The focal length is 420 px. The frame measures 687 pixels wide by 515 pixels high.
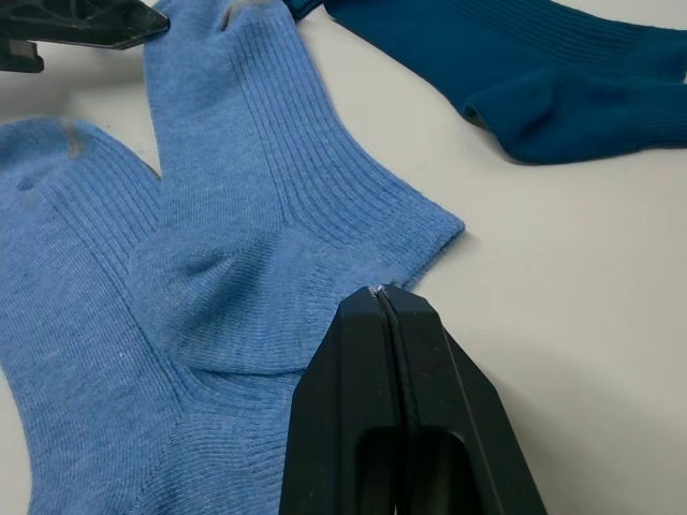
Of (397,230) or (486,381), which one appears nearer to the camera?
(486,381)

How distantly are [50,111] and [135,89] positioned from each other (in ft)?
0.158

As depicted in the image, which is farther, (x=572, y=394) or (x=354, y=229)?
(x=354, y=229)

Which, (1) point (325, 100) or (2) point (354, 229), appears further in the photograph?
(1) point (325, 100)

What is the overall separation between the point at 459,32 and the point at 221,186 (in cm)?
13.7

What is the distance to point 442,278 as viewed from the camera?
0.425 ft

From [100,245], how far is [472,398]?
0.146 metres

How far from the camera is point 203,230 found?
0.146 m

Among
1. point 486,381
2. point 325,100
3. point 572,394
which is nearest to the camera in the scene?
point 486,381

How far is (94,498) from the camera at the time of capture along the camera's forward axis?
0.109 meters

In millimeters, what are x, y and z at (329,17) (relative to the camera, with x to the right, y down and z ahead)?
(-7, -133, 230)

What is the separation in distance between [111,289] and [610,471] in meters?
0.156

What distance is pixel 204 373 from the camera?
0.122 metres

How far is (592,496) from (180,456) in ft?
0.334

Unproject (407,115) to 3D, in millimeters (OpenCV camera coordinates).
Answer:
(27, -60, 176)

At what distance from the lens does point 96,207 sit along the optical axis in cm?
16.5

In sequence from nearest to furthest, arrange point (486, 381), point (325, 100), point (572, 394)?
point (486, 381) → point (572, 394) → point (325, 100)

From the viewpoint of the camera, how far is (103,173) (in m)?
0.175

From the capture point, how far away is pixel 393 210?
0.144 m

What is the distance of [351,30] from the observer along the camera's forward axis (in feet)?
0.720

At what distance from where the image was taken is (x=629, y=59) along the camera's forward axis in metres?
0.168

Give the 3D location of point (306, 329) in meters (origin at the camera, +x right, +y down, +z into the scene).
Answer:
(-0.010, 0.020, 0.117)

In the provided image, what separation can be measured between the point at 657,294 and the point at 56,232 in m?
0.208
